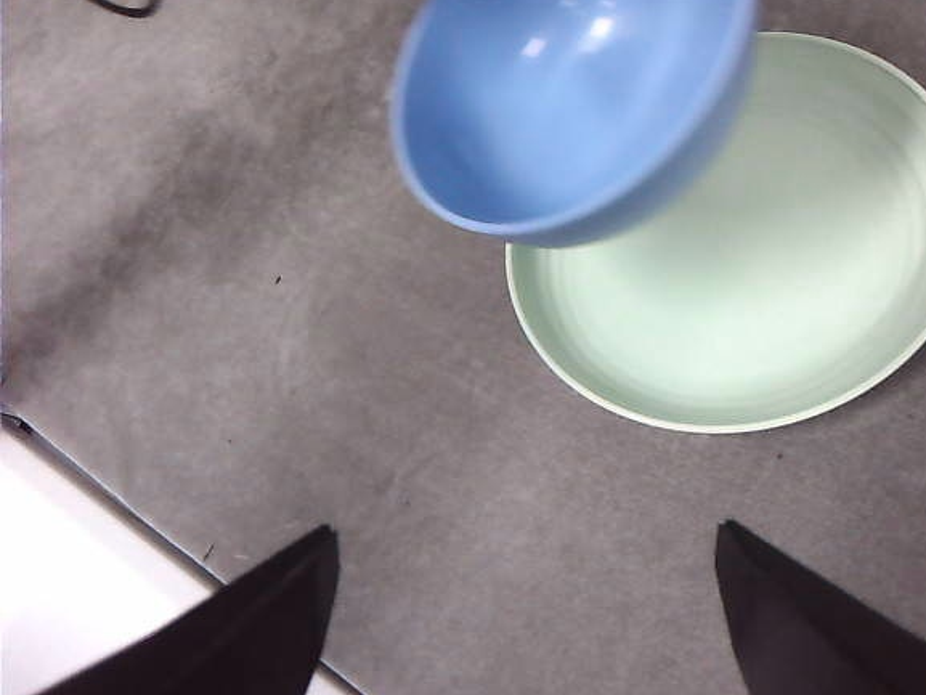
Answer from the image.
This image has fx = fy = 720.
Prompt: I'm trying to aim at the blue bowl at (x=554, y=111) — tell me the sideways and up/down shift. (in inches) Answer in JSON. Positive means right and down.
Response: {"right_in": 0.4, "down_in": -2.6}

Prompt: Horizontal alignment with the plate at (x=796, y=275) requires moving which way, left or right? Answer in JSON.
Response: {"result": "right"}

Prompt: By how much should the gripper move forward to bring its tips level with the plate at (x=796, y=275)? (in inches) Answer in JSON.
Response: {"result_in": 8.3}

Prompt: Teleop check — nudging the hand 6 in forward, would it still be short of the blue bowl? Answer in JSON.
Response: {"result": true}

